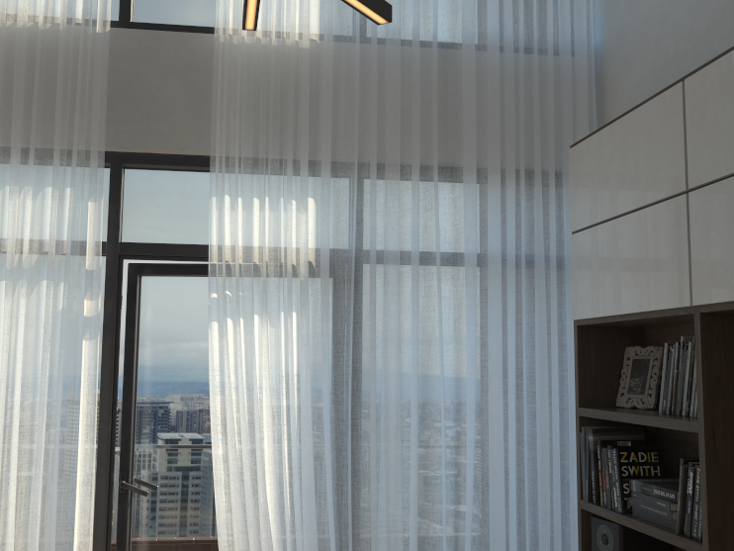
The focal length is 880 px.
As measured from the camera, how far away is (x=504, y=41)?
14.4 ft

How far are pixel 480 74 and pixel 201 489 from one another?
247 centimetres

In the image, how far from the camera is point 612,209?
355cm

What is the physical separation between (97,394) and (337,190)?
1434mm

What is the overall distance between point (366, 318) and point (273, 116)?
3.43 feet

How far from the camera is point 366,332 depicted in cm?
411

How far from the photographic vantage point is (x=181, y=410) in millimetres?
4353

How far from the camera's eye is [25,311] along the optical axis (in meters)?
3.84

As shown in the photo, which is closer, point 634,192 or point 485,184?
point 634,192

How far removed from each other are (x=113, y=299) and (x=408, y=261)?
1412mm

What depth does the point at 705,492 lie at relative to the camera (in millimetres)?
2880

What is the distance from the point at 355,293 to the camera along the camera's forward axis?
4218 millimetres

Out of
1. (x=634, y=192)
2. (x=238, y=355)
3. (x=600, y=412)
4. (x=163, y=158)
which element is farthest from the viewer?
(x=163, y=158)

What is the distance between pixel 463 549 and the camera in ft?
13.3

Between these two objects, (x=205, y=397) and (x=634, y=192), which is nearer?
(x=634, y=192)

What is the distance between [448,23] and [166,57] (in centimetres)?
144

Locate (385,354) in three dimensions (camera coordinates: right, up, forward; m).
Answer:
(0.09, -0.37, 4.15)

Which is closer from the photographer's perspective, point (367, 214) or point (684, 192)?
point (684, 192)

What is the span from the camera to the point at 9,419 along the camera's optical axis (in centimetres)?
390

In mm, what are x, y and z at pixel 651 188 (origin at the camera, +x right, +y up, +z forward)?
(1040, 319, 3236)

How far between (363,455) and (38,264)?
5.70ft

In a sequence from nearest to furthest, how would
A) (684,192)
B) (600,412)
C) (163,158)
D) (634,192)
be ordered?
(684,192), (634,192), (600,412), (163,158)

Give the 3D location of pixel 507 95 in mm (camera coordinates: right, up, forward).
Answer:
(697, 891, 4343)
